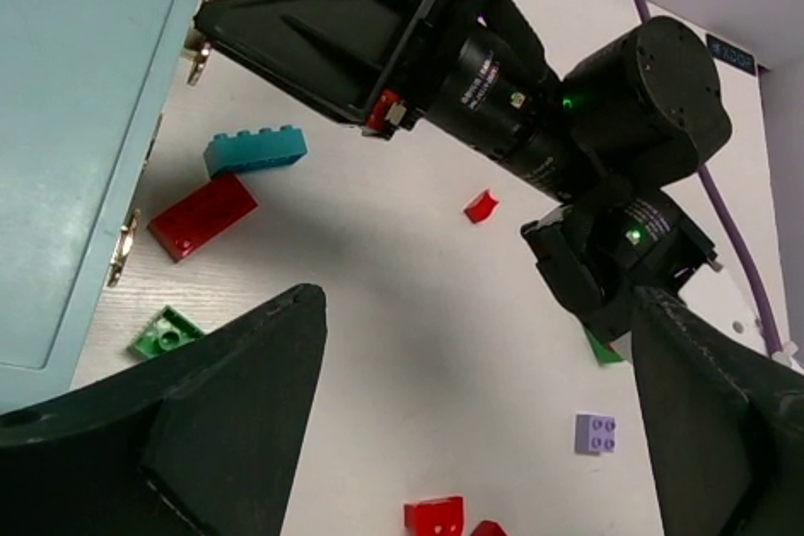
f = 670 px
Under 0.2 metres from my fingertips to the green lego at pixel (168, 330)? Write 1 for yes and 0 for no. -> 0
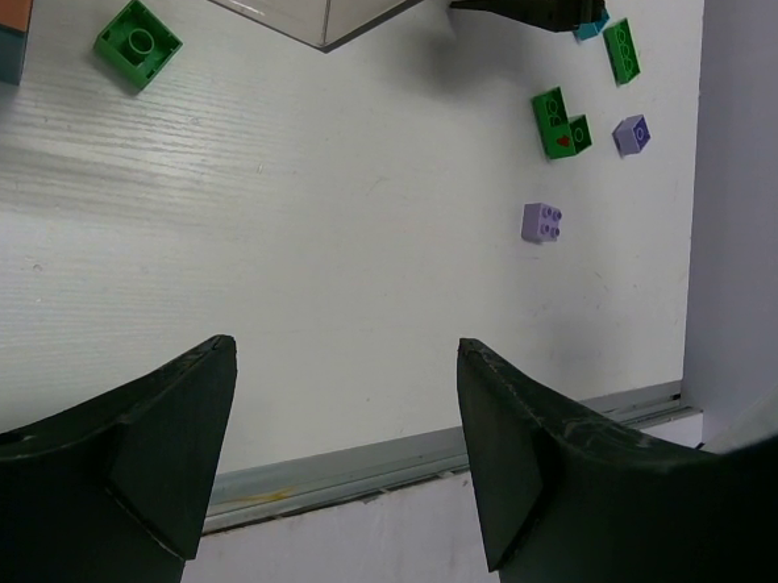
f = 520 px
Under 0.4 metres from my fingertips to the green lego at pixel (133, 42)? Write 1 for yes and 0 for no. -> 1
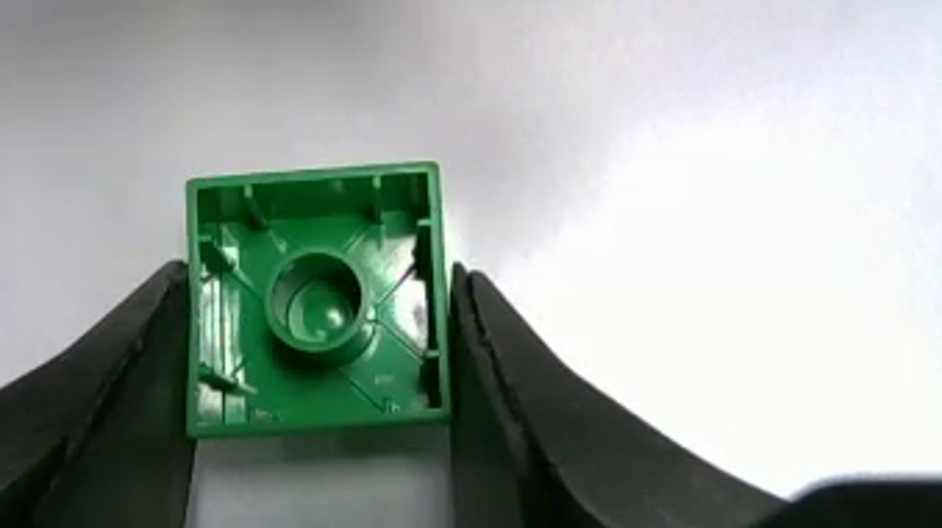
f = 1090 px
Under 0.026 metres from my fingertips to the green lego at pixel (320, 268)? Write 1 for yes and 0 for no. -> 1
